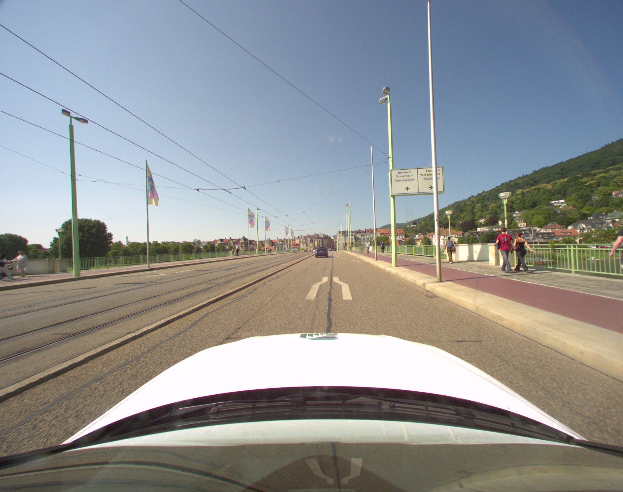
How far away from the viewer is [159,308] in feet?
19.3

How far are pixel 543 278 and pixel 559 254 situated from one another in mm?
1998

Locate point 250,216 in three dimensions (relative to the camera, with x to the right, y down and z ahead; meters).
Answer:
(-13.56, -5.65, 48.11)

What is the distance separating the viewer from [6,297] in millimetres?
8881

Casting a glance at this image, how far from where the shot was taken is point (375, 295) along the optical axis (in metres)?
7.13

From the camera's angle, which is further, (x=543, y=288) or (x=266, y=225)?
(x=266, y=225)

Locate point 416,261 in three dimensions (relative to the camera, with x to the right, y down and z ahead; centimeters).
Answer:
(724, 117, 1676)

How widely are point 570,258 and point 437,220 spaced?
492cm

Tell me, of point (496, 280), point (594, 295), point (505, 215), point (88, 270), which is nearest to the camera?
point (594, 295)

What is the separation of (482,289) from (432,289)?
1325mm

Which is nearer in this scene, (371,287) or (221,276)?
(371,287)

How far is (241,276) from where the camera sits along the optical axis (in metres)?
11.9

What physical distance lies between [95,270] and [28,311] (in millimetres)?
17590

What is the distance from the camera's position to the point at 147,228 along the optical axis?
2161 centimetres

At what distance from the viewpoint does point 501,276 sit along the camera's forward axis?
838 cm

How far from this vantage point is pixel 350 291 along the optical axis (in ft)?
25.4

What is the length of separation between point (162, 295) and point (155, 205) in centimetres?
1837

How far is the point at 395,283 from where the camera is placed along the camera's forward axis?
9.24 m

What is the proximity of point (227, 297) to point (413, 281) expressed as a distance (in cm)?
682

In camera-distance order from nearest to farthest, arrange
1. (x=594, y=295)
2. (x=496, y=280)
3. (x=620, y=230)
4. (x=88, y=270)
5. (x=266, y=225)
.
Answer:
(x=594, y=295) → (x=620, y=230) → (x=496, y=280) → (x=88, y=270) → (x=266, y=225)

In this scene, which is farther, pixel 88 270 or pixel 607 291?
pixel 88 270

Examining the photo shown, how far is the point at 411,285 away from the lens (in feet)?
28.3

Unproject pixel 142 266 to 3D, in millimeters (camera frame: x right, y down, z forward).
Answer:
(-17270, 2183, 23238)
